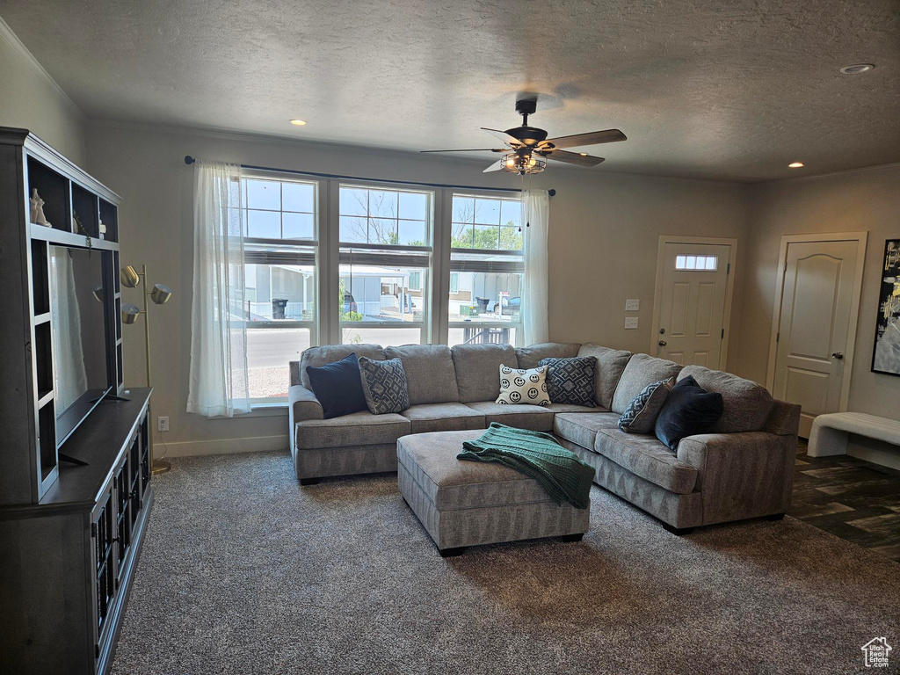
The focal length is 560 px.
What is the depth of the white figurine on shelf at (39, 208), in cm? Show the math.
Opposite edges: (33, 188), (45, 227)
Physical size ~ 15.6 cm
Apparent size = sqrt((45 - 33)**2 + (227 - 188)**2) = 41 px
Depth = focal length * physical size / apparent size = 560 * 15.6 / 41 = 213.1 cm
